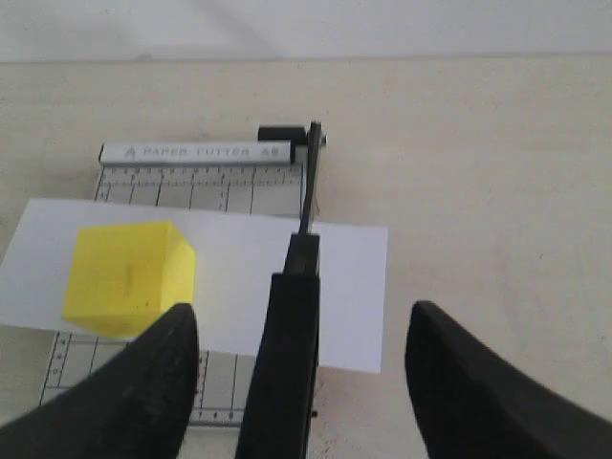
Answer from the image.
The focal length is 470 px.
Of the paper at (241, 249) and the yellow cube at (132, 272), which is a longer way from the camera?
paper
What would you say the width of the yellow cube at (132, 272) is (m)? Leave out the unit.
0.080
